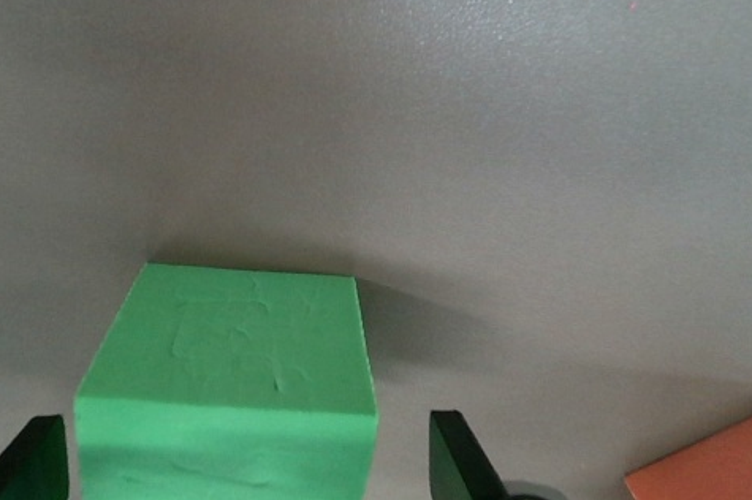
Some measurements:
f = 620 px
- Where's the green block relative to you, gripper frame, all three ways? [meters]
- Left: 0.00 meters / up: 0.02 meters / back: 0.04 meters
